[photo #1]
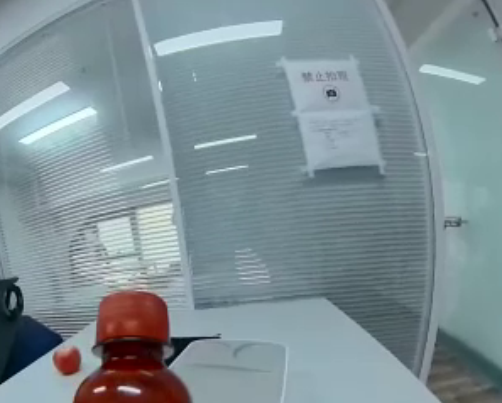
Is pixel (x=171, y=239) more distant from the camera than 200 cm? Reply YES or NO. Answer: NO
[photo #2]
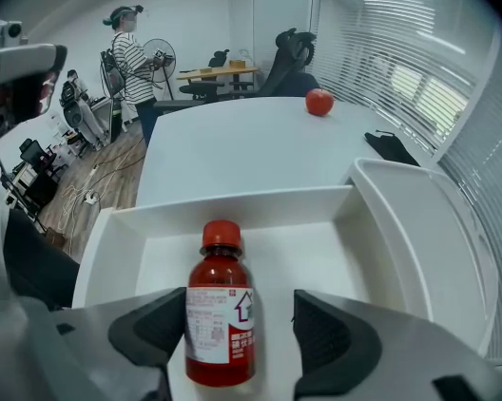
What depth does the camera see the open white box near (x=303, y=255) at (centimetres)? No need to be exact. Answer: 12
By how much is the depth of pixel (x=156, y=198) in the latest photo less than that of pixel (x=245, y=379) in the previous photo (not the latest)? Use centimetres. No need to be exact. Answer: 17
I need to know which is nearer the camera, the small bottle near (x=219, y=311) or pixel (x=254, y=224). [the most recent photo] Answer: small bottle near (x=219, y=311)
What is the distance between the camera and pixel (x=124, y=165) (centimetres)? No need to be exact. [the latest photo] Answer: 135
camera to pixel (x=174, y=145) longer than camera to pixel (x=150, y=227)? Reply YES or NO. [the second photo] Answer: YES
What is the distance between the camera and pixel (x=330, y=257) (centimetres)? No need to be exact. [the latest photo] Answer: 12
